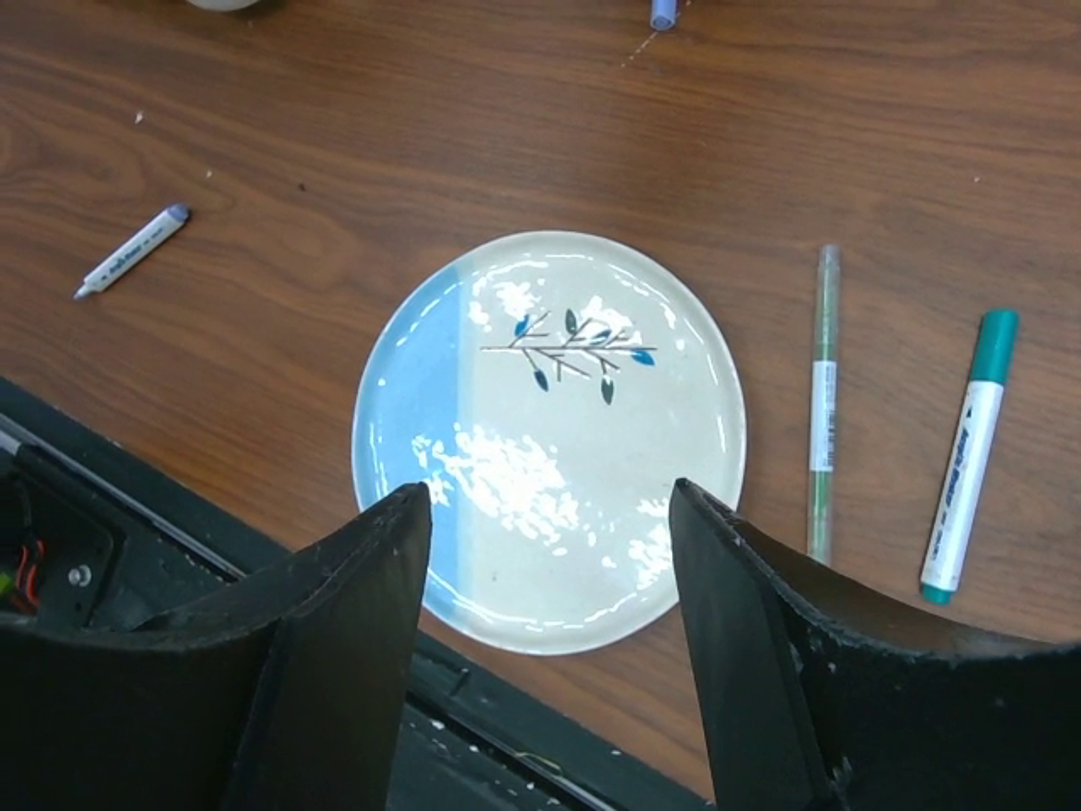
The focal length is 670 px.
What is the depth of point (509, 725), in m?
0.336
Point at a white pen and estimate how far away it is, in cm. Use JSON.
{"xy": [166, 223], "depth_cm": 43.7}
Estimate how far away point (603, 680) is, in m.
0.322
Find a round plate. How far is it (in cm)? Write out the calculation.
Location: (549, 381)
Edges: (443, 270), (666, 611)
Size in the image = sqrt((666 - 443)**2 + (611 - 270)**2) = 407 px
Actual size ~ 20.7 cm
Depth = focal length * actual size / size in the image = 670 * 20.7 / 407 = 34.1 cm
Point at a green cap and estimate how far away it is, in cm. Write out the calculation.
Location: (992, 359)
Edges: (987, 381), (1003, 310)
Size in the image = sqrt((1003 - 987)**2 + (381 - 310)**2) = 73 px
Actual size ~ 3.0 cm
Depth = focal length * actual size / size in the image = 670 * 3.0 / 73 = 27.5 cm
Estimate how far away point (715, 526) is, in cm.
11.4
